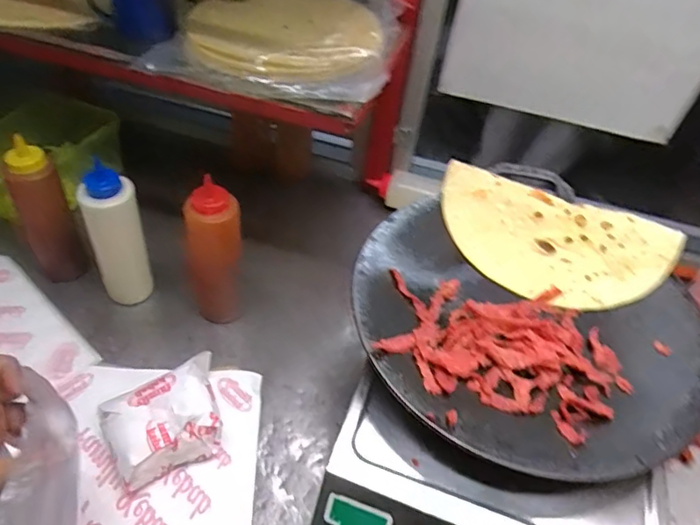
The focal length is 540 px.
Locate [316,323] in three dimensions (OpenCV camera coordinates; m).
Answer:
(-0.044, 0.080, 0.710)

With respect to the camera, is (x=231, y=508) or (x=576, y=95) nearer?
(x=231, y=508)

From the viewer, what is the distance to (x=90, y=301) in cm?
71.3

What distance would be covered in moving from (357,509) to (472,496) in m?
0.10

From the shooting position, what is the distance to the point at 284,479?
1.878 feet

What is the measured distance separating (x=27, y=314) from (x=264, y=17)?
0.48m

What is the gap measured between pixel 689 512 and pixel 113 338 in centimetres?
65.3

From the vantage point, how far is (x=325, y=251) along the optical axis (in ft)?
2.93

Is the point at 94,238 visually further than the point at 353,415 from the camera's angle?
Yes

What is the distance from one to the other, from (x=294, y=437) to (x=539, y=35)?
57.8 cm

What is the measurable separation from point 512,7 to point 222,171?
19.96 inches

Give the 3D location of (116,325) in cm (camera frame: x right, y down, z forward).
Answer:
(-30.3, 8.1, 68.4)

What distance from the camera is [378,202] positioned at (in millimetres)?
917

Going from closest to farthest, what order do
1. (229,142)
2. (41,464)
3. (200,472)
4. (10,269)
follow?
(41,464)
(200,472)
(10,269)
(229,142)

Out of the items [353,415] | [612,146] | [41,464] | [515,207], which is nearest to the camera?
[41,464]

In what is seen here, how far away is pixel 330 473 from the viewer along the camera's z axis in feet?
1.51

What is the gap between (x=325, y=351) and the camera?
26.80 inches

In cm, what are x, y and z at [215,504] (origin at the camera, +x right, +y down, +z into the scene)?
(-13.5, 24.3, 53.8)

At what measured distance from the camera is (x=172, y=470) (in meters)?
0.55

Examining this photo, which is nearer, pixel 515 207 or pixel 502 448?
pixel 502 448

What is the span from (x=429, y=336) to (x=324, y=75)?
29.6cm

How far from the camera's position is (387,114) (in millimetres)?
850

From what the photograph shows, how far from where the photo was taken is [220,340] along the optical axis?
2.190 feet
